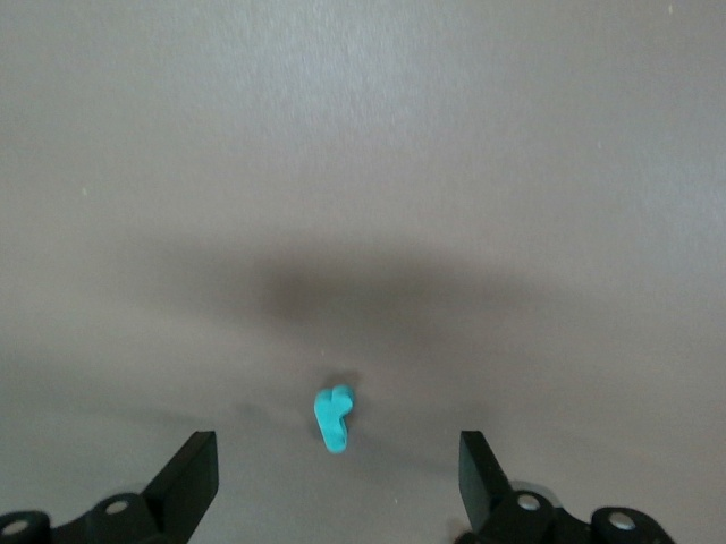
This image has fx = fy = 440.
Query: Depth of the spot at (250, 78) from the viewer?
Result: roughly 153 mm
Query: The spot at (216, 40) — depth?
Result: roughly 150 mm
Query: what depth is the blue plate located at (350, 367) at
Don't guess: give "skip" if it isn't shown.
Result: skip
